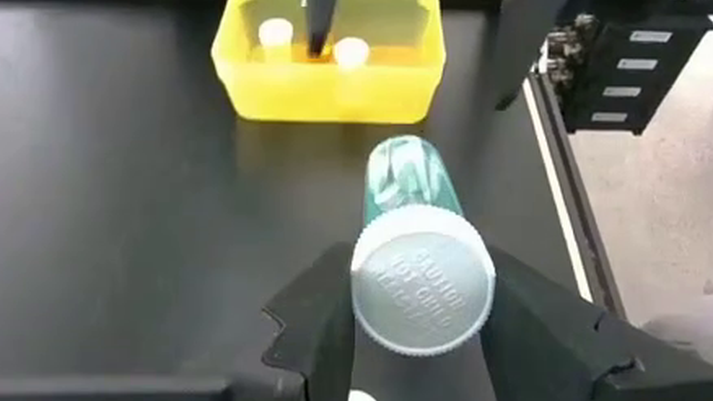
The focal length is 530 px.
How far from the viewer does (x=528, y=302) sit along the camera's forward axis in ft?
0.257

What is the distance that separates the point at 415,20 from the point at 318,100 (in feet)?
0.448

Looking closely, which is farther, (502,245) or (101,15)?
(101,15)

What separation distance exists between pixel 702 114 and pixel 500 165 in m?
1.527

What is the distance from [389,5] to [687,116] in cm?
148.7

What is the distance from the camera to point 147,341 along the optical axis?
1.111 ft

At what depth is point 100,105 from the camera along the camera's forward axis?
463 mm

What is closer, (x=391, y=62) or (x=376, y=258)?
(x=376, y=258)

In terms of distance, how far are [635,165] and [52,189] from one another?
148.2 centimetres

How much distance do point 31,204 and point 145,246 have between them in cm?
10.1

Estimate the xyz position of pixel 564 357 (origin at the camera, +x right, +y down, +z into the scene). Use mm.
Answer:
(26, 19, 66)

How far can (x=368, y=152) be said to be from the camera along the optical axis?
0.436 m

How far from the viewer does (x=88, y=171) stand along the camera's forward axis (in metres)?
0.420

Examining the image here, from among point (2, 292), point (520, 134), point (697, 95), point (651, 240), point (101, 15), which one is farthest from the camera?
point (697, 95)

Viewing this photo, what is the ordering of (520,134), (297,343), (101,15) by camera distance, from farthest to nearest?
1. (101,15)
2. (520,134)
3. (297,343)

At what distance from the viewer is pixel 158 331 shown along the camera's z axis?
0.342 meters

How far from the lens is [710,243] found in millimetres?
1324

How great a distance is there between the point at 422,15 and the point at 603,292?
0.286 meters

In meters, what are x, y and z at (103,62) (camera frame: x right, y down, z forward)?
(-0.240, -0.131, 0.498)

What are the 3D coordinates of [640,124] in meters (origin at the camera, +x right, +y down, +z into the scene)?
(0.375, -0.100, 0.678)

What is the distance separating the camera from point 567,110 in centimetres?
67.3

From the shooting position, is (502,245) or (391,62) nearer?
(502,245)

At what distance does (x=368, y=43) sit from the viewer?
51.0cm
